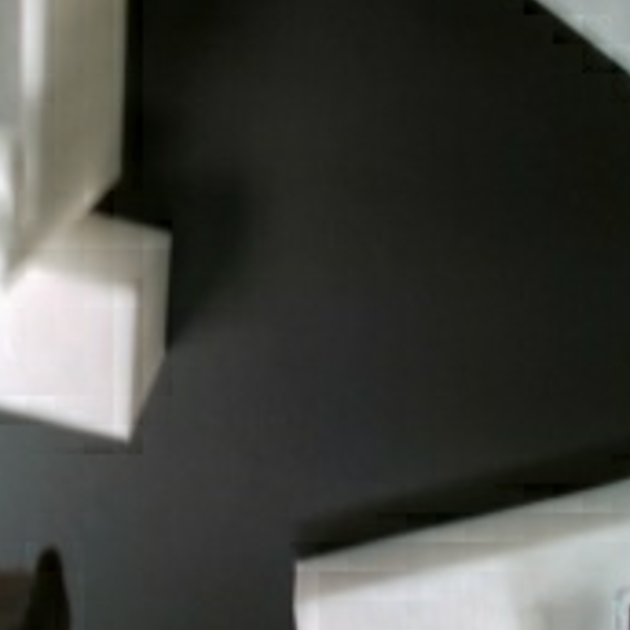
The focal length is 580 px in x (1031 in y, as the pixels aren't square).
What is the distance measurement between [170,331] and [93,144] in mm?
38

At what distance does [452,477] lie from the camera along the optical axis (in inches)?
6.48

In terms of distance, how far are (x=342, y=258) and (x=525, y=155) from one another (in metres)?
0.05

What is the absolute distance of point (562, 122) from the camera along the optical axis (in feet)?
0.48

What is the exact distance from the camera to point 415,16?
0.470 feet

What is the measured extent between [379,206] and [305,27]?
32 millimetres

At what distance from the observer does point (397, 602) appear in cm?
15.7

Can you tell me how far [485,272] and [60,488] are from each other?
12.4cm

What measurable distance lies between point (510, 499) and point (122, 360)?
0.11 meters

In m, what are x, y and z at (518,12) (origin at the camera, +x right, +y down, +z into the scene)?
(0.050, -0.042, 0.142)

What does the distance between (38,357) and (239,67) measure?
0.06 meters

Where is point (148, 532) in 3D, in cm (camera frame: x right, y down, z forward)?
(-4.8, 3.6, 17.0)

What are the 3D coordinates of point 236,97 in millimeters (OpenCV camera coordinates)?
(-20, -31, 148)

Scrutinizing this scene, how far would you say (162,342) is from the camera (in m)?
0.16

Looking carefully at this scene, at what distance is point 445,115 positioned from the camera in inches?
5.80

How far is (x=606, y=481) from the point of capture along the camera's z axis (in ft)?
0.54

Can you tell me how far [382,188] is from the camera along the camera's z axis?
151 mm

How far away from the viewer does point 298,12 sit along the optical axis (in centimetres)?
14.4
